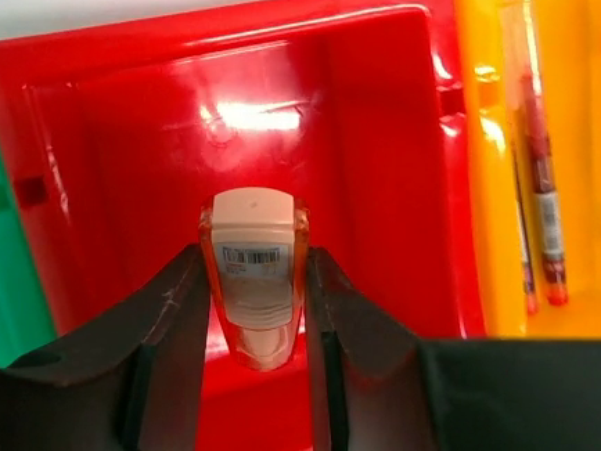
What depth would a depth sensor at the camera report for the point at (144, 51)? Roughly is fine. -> Approximately 12 centimeters.
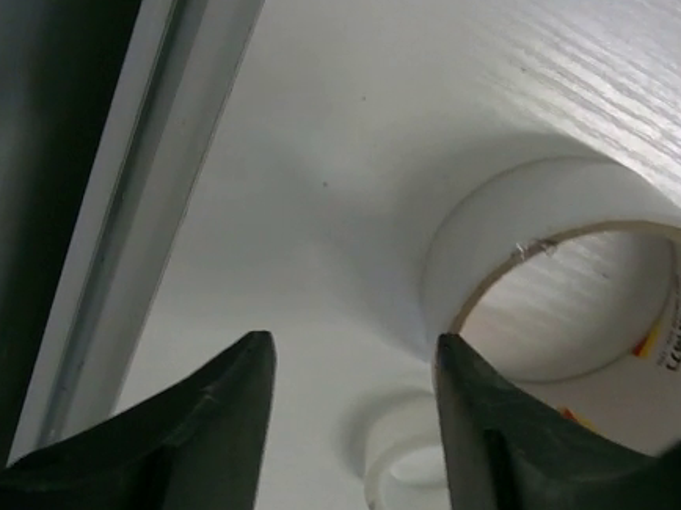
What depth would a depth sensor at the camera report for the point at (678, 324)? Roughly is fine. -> Approximately 18 centimeters.
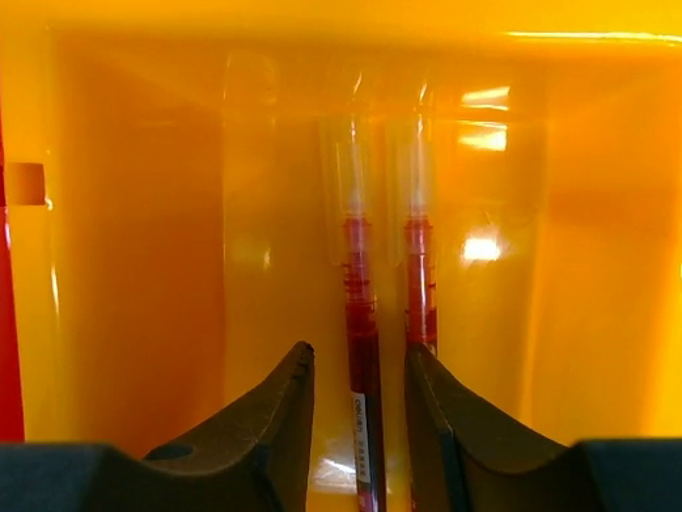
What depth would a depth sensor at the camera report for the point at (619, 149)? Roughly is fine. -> Approximately 10 centimeters.
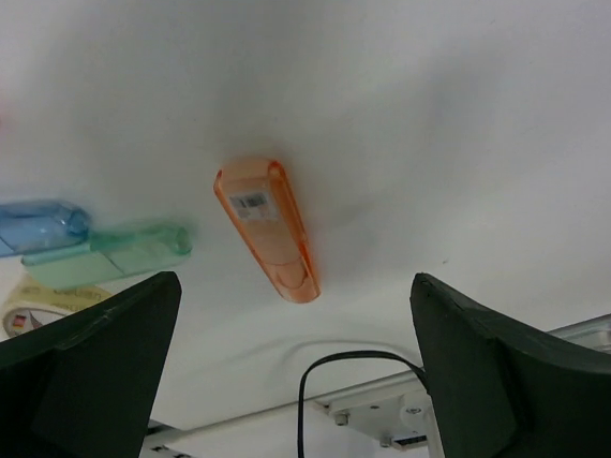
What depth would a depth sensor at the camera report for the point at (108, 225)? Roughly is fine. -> Approximately 19 centimeters.
